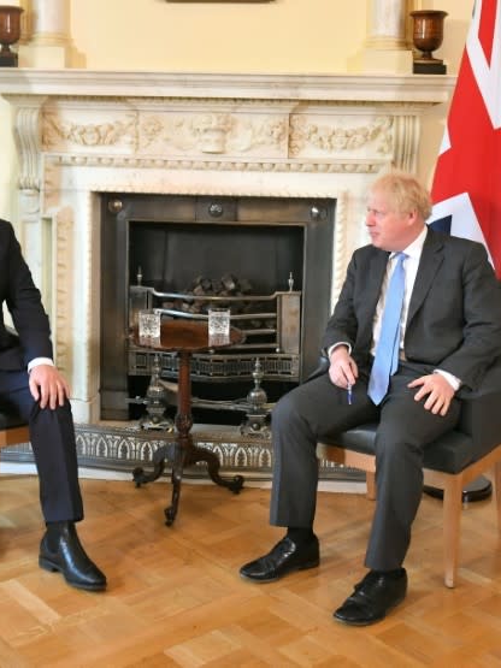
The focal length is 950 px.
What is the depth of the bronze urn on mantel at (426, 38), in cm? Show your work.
Opposite edges: (428, 9), (428, 74)
True span ~ 24.2 cm
Span in pixels = 74 - 9 = 65 px
Distance = focal length * true span / span in pixels = 950 * 24.2 / 65 = 353.7 cm
